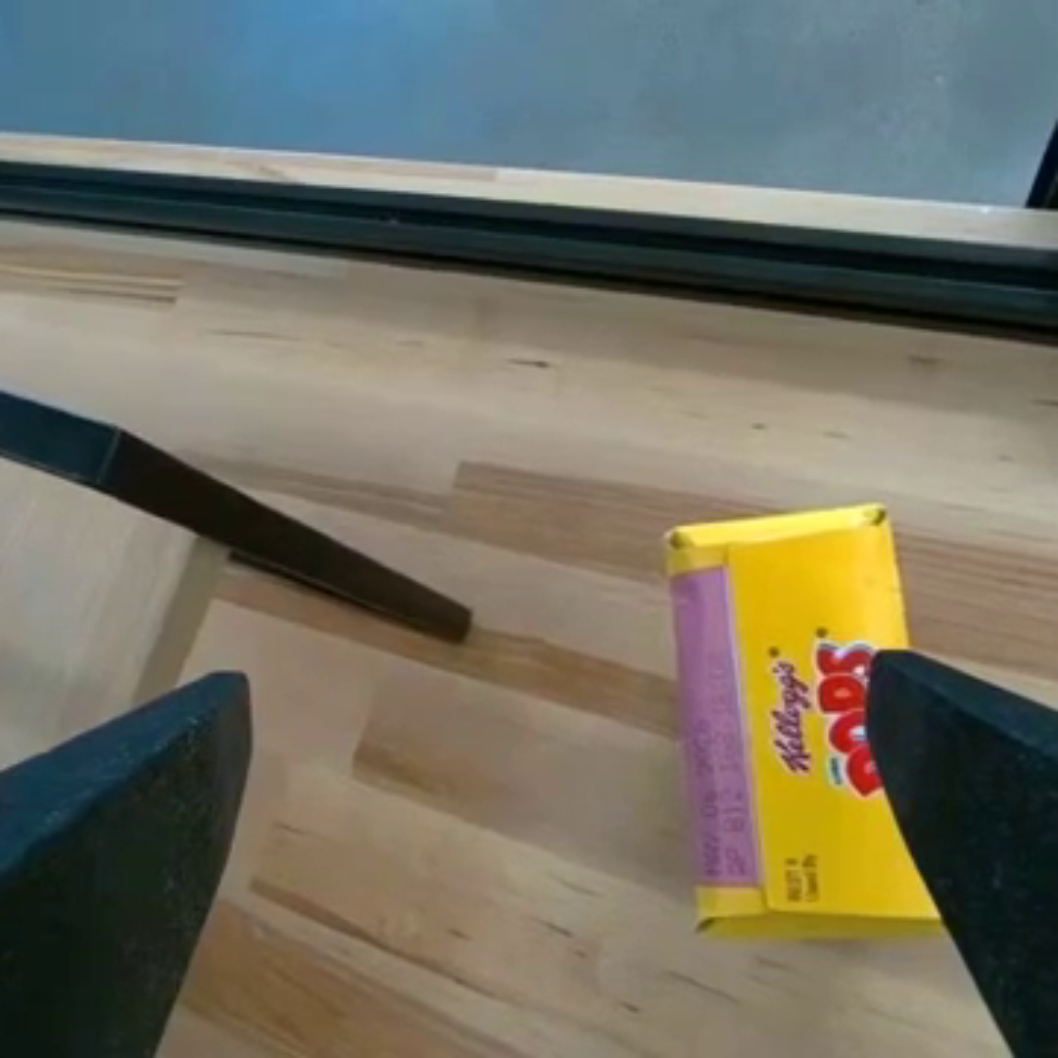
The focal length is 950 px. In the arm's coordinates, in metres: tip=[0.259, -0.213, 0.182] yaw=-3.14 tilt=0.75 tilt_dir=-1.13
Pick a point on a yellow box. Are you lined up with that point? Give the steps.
Yellow box: at (797, 721)
Where the gripper would land, going straight down: (668, 744)
Gap right in the picture ≈ 0.023 m
Gap up in the picture ≈ 0.002 m
Picture right, in the arm's axes = (cos(yaw), sin(yaw)) = (cos(-3.14), sin(-3.14)) = (-1.000, -0.002)
Picture up, in the arm's axes = (-sin(yaw), cos(yaw)) = (0.002, -1.000)
Move = gap right × picture right + gap up × picture up = 0.023 × (-1.000, -0.002) + 0.002 × (0.002, -1.000) = (-0.023, -0.002) m
Goal = tip + move = (0.259, -0.213) + (-0.023, -0.002) = (0.236, -0.215) m
Distance to move = √((-0.023)² + (-0.002)²) = 0.023 m
Lined up (within 0.02 m)? 0.023 ≥ 0.02, so no
